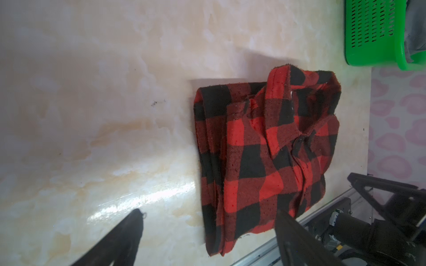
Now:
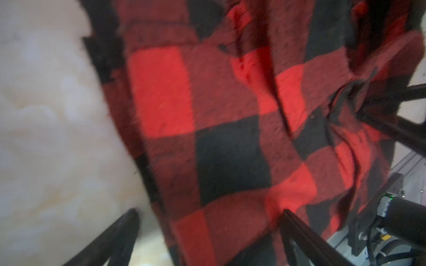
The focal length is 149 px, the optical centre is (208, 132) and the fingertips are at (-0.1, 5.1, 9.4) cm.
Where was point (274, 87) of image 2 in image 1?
[265, 134]
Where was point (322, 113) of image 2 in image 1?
[287, 149]
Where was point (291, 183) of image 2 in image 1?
[271, 179]
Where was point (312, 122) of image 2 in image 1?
[281, 152]
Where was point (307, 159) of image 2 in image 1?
[279, 170]
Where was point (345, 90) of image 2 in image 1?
[298, 139]
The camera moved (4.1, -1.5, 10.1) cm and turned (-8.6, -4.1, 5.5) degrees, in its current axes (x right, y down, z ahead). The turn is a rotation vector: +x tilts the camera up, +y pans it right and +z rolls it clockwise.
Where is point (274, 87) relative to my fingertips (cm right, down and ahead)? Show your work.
Match in image 1: (265, 134)
Lens distortion: small, but non-square pixels can throw off triangulation
Estimated depth ~ 8.6 cm
Right of the camera = (x - centre x) * depth / focal length = (274 - 208) * 8.6 / 149 = 3.8 cm
Down from the camera = (y - centre y) * depth / focal length = (87 - 132) * 8.6 / 149 = -2.6 cm
From the fingertips = (right, down, depth) - fingertips = (3.8, -2.6, 8.6) - (-0.1, 5.1, 9.4) = (3.9, -7.7, -0.8) cm
Between the fingers? no
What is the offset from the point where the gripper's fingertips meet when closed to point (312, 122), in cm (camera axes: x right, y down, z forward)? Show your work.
Match in image 1: (281, 152)
Lens distortion: small, but non-square pixels can throw off triangulation
Estimated depth ~ 10.9 cm
Right of the camera = (x - centre x) * depth / focal length = (312 - 208) * 10.9 / 149 = 7.6 cm
Down from the camera = (y - centre y) * depth / focal length = (122 - 132) * 10.9 / 149 = -0.7 cm
From the fingertips = (right, down, depth) - fingertips = (7.6, -0.7, 10.9) - (-0.1, 5.1, 9.4) = (7.7, -5.8, 1.5) cm
Between the fingers? no
